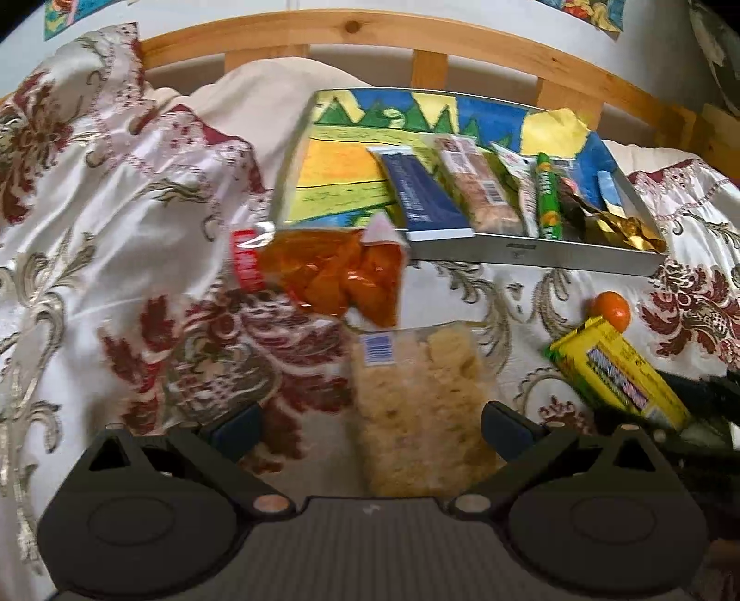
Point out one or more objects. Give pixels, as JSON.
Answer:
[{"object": "blurred clear bag", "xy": [418, 407]}]

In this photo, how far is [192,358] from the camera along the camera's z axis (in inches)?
6.42

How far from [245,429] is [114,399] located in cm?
8.4

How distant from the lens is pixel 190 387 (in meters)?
0.154

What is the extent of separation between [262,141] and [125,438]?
30.9cm

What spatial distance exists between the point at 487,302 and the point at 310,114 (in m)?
0.282

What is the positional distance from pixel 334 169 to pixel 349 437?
24.8 centimetres

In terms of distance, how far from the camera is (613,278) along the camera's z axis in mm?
239

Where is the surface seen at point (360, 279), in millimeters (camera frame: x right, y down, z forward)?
(-7, -23, 189)

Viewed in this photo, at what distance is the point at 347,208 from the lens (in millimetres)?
273

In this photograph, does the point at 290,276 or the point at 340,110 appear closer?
the point at 290,276

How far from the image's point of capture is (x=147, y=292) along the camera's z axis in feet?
0.569

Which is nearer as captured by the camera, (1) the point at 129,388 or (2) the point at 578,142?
(1) the point at 129,388

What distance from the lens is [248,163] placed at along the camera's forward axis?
0.897ft

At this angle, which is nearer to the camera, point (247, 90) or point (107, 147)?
point (107, 147)

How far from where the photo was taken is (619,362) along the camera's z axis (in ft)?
0.549

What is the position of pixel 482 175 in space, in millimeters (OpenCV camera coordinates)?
(90, -120, 254)

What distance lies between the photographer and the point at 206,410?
0.148 metres
